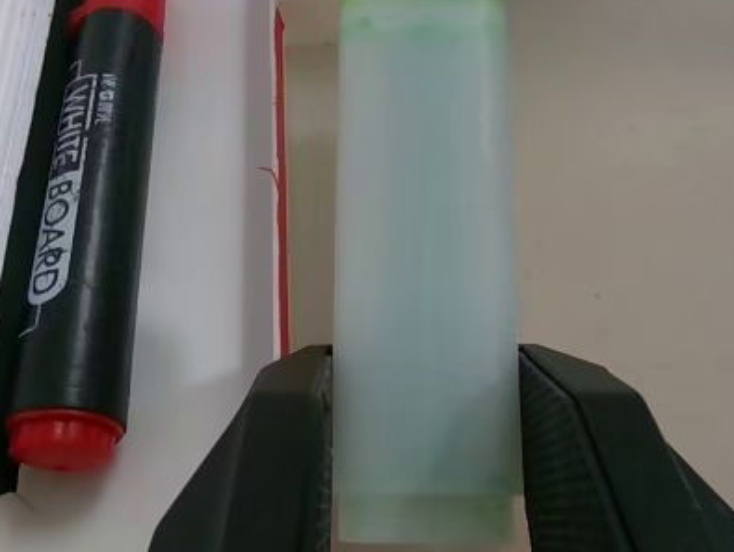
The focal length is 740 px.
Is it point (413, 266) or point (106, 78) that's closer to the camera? point (413, 266)
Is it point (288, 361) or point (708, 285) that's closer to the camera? point (288, 361)
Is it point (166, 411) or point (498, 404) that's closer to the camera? point (498, 404)
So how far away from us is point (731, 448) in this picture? approximately 113 mm
